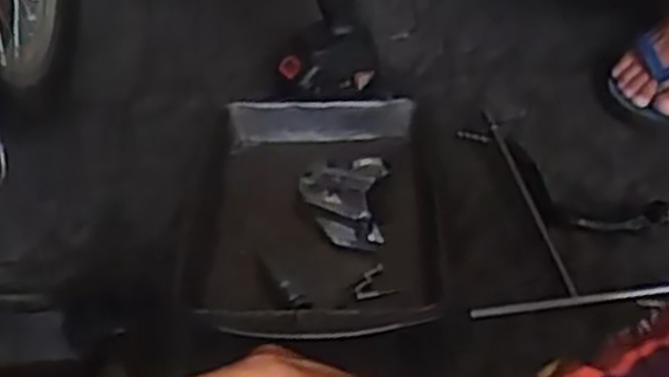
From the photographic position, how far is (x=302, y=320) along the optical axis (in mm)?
723

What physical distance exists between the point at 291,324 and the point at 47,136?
1.396 feet

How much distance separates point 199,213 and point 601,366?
0.565m

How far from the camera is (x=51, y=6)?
1.043m

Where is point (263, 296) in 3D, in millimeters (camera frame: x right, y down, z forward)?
(-61, 94, 766)

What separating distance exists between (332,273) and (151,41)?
531 millimetres

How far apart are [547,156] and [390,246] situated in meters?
0.223

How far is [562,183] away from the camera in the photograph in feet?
3.009

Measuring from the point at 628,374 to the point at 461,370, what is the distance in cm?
39.1

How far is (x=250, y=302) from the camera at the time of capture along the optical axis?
0.756 m

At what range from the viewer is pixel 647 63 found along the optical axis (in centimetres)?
101.3

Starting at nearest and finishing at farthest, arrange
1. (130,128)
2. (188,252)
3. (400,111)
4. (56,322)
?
(56,322) → (188,252) → (400,111) → (130,128)

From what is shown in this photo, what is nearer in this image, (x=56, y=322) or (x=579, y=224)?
(x=56, y=322)

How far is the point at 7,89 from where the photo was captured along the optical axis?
0.929 metres

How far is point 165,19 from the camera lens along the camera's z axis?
4.060 feet

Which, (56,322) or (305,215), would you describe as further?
(305,215)

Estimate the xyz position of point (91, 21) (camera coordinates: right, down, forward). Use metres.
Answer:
(-0.337, -0.231, 1.233)

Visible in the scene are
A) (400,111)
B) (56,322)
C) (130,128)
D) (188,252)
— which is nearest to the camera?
(56,322)

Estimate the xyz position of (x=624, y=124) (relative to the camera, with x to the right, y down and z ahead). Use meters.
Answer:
(0.319, -0.071, 0.986)

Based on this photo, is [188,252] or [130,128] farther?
[130,128]

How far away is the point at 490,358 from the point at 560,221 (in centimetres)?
19.3

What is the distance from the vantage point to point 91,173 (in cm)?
95.9

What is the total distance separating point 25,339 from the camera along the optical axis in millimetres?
718
